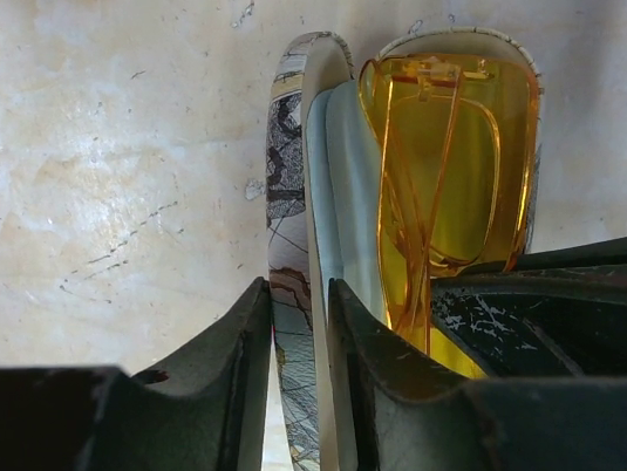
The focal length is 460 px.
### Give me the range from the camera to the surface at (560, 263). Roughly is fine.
12 centimetres

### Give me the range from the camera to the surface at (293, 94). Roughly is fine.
11 centimetres

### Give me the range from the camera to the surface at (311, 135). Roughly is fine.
15 centimetres

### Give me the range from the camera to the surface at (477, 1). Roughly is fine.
16 centimetres

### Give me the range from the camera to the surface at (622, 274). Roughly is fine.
10 centimetres

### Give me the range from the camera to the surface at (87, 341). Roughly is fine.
21 centimetres

